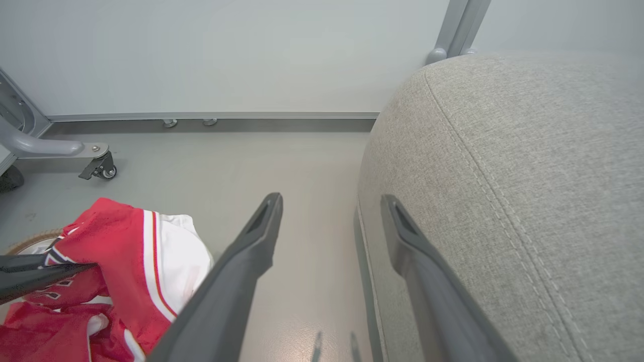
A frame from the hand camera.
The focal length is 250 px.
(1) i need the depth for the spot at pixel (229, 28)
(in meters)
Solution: Approx. 0.468 meters.
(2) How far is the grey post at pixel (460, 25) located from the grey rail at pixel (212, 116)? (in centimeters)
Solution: Approx. 59.0 centimeters.
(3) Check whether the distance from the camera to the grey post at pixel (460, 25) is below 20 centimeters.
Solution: Nope.
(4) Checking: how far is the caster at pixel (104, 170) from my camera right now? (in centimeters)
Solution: Approx. 55.1 centimeters.
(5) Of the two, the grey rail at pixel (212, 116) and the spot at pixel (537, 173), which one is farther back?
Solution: The grey rail at pixel (212, 116).
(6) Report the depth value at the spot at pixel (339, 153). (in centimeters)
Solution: Approx. 63.6 centimeters.
